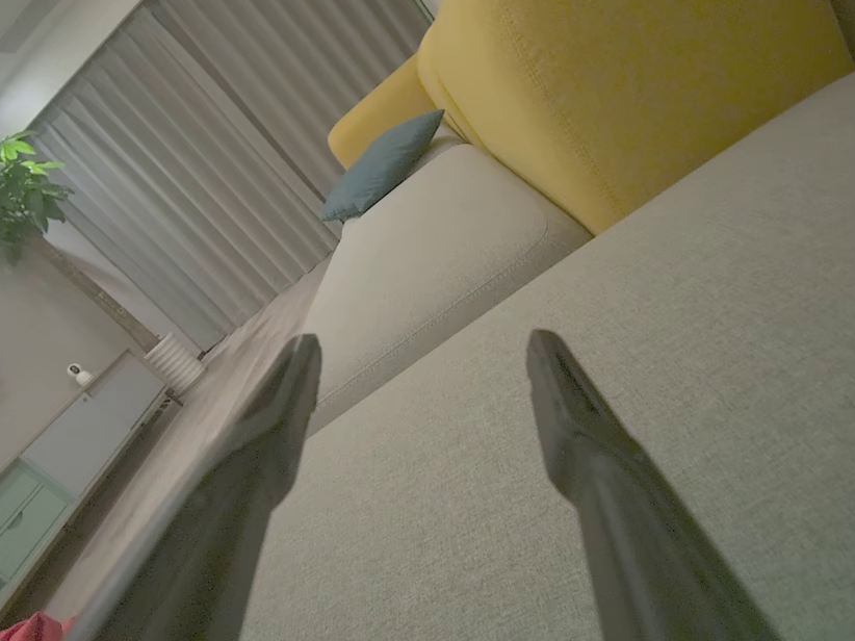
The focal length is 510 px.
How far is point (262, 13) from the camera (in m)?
3.379
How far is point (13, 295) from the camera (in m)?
3.036
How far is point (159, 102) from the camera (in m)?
3.565
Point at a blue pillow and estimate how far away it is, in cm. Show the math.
Location: (377, 174)
Endpoints: (329, 220), (438, 110)
Span in pixels = √((438 - 329)² + (220 - 110)²) = 155 px
True span ≈ 54.7 cm
Depth = focal length × true span / span in pixels = 510 × 54.7 / 155 = 180.0 cm
